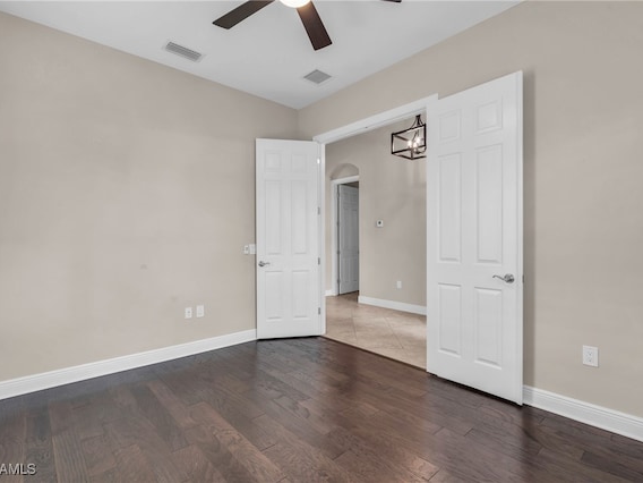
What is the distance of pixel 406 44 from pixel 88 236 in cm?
338

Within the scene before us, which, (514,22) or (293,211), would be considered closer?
(514,22)

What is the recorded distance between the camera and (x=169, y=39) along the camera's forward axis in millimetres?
2968

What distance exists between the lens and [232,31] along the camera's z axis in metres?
2.84

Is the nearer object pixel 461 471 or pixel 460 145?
pixel 461 471

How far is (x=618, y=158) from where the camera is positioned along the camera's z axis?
2.10 meters

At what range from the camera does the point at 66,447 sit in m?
1.98

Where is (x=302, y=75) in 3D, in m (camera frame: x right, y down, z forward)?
(-0.21, -1.84, 3.64)

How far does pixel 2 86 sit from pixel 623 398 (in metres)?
4.95

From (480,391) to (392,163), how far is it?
4055 millimetres

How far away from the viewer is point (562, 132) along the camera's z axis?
233 centimetres

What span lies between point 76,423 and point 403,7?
12.6ft

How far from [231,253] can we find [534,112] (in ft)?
10.6

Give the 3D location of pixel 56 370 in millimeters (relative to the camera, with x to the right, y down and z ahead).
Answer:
(-2260, 1092, 2796)

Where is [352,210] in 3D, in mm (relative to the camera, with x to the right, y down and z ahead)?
(717, -724, 7635)

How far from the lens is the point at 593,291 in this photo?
86.7 inches

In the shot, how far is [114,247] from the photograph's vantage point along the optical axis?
310 cm

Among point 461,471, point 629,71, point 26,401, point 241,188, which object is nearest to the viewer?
point 461,471

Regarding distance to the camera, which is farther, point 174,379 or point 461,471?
point 174,379

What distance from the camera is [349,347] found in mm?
3767

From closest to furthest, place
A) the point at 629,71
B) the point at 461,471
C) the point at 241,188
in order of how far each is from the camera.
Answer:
the point at 461,471 → the point at 629,71 → the point at 241,188

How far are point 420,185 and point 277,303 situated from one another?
120 inches

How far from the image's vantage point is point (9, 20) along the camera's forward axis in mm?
2615
